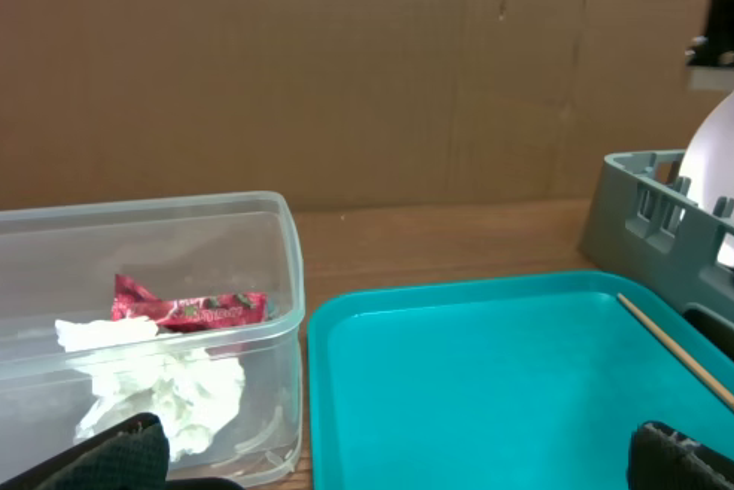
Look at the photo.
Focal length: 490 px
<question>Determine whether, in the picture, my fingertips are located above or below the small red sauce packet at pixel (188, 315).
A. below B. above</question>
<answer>A</answer>
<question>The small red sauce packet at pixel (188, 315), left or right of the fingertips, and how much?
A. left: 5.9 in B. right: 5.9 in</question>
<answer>A</answer>
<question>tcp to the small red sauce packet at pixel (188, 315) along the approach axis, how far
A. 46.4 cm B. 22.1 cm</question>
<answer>B</answer>
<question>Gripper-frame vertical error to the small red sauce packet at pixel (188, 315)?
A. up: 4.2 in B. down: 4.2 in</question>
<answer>B</answer>
